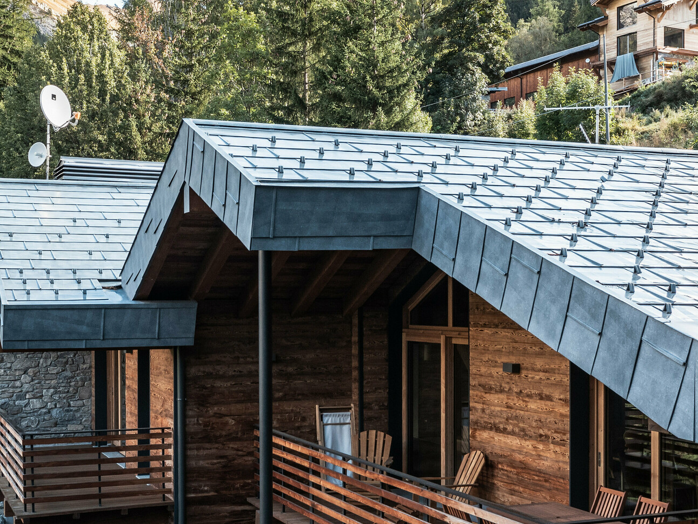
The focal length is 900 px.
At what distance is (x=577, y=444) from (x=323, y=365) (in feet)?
12.3

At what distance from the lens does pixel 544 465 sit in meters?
8.00

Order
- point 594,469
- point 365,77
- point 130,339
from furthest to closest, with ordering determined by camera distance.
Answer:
1. point 365,77
2. point 130,339
3. point 594,469

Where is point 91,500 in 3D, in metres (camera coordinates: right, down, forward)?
(-2.99, 2.77, 10.46)

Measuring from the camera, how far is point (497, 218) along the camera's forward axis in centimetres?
564

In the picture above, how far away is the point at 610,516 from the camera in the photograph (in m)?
7.10

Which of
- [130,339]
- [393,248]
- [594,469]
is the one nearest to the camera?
[393,248]

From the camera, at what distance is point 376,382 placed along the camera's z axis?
416 inches

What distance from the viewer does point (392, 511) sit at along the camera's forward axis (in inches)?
268

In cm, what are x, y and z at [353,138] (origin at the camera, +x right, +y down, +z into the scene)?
(4, -110, 811)

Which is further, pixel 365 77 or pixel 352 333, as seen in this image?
pixel 365 77

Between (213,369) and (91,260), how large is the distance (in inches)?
100

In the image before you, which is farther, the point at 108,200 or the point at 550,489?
the point at 108,200

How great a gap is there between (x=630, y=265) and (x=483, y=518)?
1.95 m

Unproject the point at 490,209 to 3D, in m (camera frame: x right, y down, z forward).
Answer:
(0.92, -0.34, 5.89)

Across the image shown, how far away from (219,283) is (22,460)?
3.09m

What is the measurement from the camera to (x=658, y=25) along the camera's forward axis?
45.6 metres

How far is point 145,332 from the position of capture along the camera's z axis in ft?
31.3

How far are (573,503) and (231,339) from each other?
430cm

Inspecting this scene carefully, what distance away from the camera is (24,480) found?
10.3m

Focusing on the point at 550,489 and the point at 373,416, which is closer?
the point at 550,489

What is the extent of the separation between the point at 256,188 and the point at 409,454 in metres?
5.25

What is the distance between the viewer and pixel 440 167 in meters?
7.17
